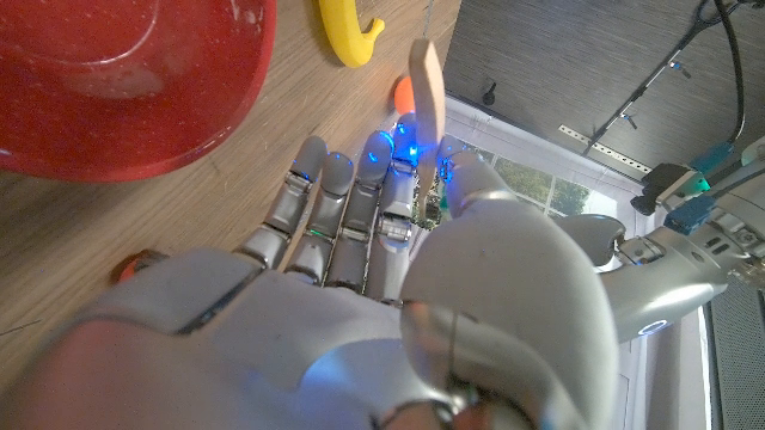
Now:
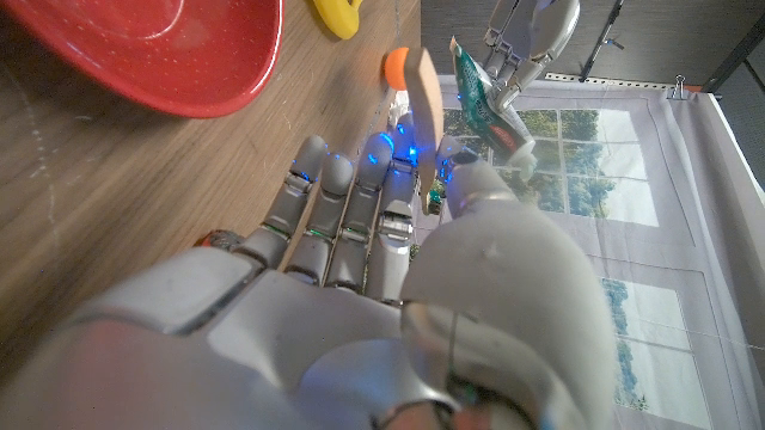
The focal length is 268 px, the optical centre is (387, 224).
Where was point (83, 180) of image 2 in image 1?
out of view
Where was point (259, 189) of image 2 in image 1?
[215, 207]
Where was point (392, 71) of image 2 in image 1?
[403, 95]
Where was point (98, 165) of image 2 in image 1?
[2, 191]
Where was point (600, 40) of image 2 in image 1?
[618, 112]
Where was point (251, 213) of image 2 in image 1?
[199, 230]
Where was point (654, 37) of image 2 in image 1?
[666, 128]
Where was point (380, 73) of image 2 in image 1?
[389, 95]
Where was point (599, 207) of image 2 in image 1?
hidden
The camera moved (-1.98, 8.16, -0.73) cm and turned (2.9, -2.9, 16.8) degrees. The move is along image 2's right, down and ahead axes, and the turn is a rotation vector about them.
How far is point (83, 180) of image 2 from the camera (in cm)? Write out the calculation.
In image 1: out of view, so can't triangulate
Estimated depth: about 15.4 cm
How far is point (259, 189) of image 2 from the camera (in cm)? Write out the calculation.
In image 1: (215, 207)
Lens distortion: small
Without the rotation = (215, 207) rotated by (-2.9, 2.9, -16.8) degrees = (237, 268)
Disparity in y = 268 - 189 = 79 px
Pixels from centre = 268 - 224 = 44 px
Depth = (focal length * move down - pixels from centre * move ahead) / disparity = (268 * 8.16 - 44 * (-0.73)) / 79 = (2186.88 - (-32.12)) / 79 = 2219 / 79 = 28.1 cm
